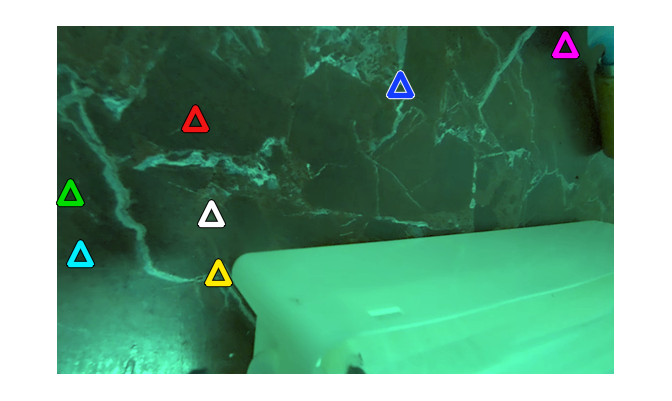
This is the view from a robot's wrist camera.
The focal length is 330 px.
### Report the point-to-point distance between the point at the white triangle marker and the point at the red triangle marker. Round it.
0.03 m.

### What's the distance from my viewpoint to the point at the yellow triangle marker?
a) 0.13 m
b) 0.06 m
a

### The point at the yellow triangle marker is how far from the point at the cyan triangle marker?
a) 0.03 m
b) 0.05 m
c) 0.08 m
b

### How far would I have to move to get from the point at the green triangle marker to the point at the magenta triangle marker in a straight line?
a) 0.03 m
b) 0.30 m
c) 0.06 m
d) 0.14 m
b

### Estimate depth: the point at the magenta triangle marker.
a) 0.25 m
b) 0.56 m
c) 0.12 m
a

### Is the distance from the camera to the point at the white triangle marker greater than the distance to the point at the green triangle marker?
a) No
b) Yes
b

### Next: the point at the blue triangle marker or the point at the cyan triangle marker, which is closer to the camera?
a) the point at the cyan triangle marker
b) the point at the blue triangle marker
a

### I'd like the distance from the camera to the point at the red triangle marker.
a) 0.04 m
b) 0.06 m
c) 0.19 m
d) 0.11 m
d

